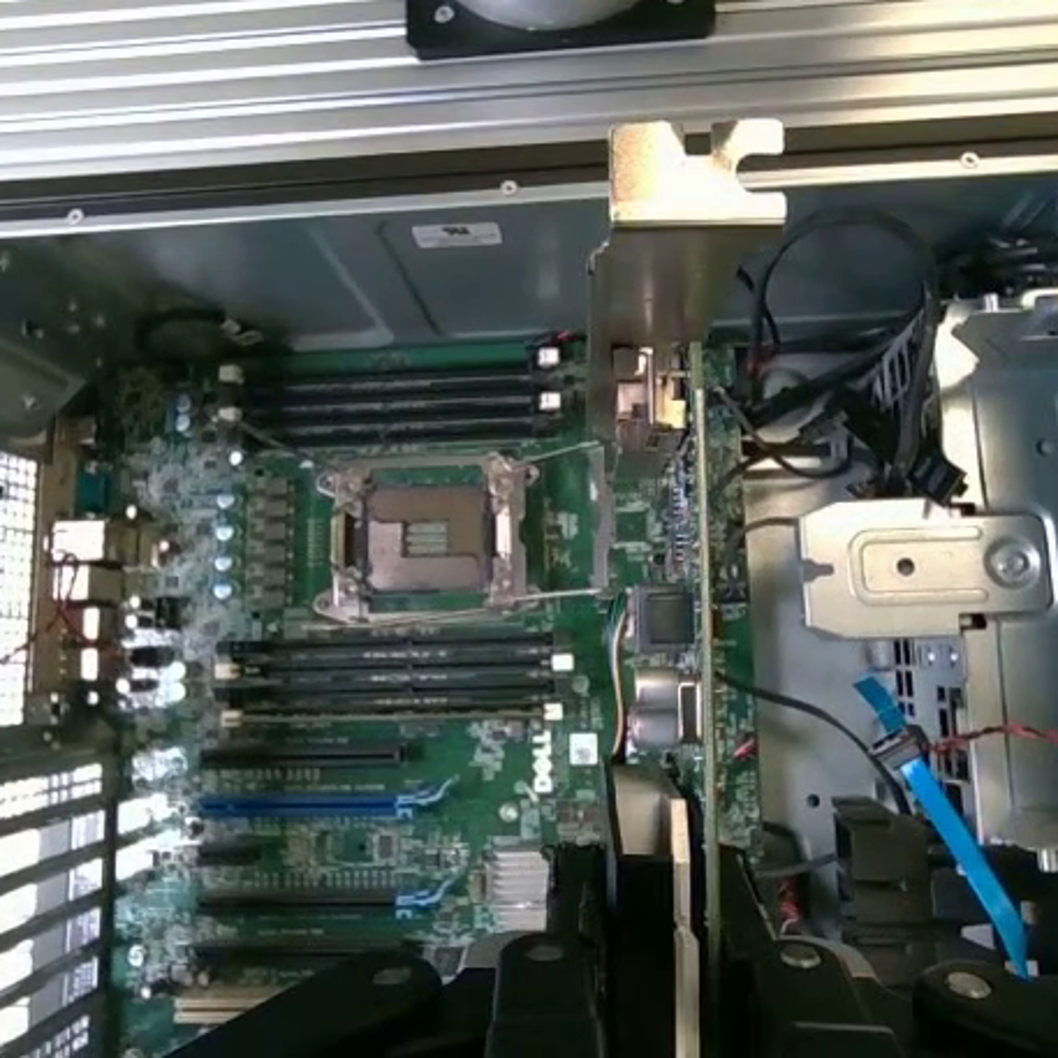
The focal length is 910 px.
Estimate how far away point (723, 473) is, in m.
0.409
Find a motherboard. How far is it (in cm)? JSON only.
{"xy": [392, 607], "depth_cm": 41.0}
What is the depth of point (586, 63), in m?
0.471
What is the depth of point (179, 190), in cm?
28.6
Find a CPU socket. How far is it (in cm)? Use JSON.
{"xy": [424, 526], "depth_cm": 41.5}
